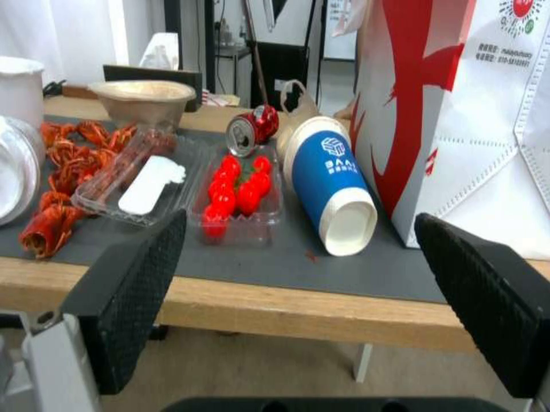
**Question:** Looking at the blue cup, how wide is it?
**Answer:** 74 millimetres.

